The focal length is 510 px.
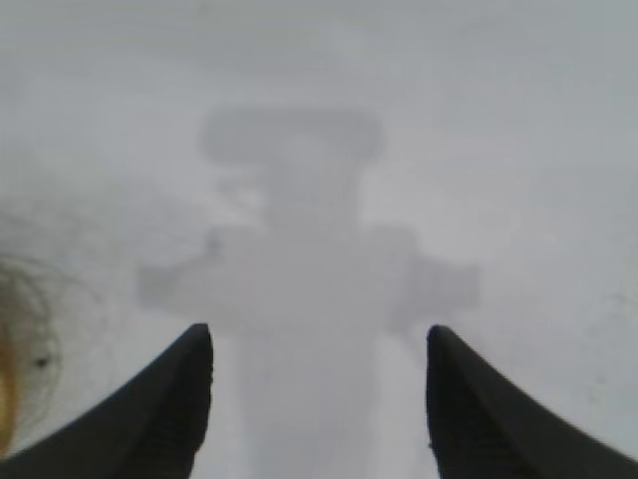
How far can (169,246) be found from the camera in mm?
278

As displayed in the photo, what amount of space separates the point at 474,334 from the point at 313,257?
0.332 ft

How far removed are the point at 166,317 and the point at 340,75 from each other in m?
0.162

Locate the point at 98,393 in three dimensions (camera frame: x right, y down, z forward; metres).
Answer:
(-0.123, 0.090, 0.283)

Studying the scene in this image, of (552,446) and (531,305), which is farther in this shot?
(531,305)

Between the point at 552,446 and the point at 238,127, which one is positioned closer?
the point at 552,446

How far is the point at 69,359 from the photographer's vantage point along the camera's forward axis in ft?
0.920

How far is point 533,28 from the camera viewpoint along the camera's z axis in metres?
0.281

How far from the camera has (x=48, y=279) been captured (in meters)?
0.276

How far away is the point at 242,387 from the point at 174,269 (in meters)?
0.076

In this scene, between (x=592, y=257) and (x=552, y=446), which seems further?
(x=592, y=257)

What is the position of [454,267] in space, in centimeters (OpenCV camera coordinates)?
(7.4, 2.2, 28.8)

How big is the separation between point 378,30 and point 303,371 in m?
0.191

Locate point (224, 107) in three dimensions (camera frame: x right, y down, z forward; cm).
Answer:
(-5.2, -6.5, 27.4)

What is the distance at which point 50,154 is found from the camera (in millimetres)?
271

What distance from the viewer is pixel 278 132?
0.277 m

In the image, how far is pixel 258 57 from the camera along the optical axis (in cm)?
27.3

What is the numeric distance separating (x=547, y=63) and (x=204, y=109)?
0.188 metres

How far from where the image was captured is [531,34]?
0.921 feet

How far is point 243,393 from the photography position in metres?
0.287

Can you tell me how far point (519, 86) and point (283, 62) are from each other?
0.425ft
